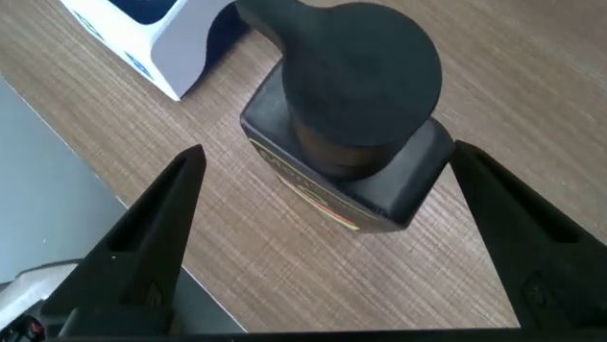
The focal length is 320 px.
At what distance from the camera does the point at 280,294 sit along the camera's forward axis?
0.18 metres

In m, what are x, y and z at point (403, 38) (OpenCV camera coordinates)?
(0.021, -0.027, 0.064)

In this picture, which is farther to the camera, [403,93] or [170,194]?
[170,194]

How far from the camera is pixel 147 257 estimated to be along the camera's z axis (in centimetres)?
7.5

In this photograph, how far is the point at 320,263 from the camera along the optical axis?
0.18 metres

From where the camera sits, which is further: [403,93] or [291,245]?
[291,245]

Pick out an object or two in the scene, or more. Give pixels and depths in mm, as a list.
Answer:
- scanner (159, 36): 162 mm
- black bottle (351, 122): 61 mm

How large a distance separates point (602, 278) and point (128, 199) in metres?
0.21

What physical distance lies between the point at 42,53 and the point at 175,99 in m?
0.10

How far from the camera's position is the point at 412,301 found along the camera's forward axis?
0.568 feet

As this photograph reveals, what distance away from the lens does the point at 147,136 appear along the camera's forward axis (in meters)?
0.19

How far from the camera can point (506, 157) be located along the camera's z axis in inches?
7.40

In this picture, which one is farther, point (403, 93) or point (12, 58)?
point (12, 58)

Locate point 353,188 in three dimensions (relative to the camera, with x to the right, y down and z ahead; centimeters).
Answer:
(1.4, 0.5, 8.9)

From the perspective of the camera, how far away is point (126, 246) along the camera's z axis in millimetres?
80

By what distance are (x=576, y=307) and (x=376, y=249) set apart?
0.12 metres

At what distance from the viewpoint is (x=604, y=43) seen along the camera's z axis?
20.2 cm

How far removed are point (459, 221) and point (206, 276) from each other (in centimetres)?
15.0
